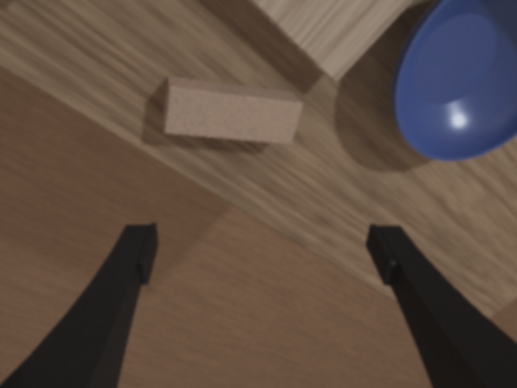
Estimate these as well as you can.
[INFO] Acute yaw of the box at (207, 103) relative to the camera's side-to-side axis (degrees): 13
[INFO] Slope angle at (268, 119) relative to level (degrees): 0
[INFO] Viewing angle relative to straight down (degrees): 38
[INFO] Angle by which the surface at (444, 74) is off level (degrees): 0
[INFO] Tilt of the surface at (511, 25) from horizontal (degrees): 31
